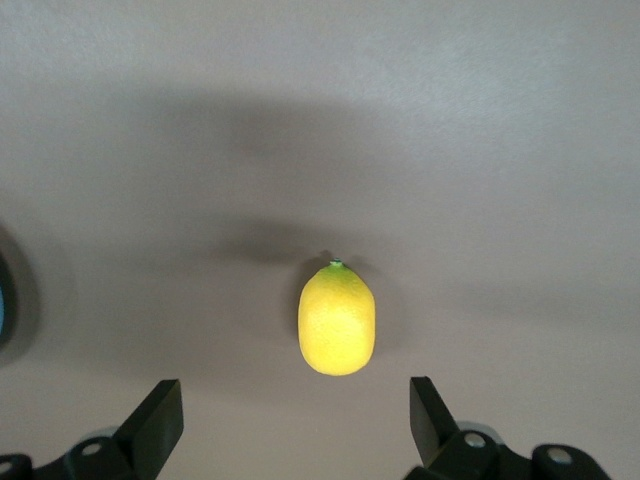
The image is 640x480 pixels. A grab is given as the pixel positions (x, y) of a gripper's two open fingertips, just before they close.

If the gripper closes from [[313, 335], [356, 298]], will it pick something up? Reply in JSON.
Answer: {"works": false, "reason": "too_narrow"}

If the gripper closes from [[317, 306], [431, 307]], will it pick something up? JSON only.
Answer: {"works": false, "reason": "finger_hits_object"}

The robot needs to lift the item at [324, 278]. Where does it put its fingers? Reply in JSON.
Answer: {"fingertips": [[287, 311], [388, 315]]}

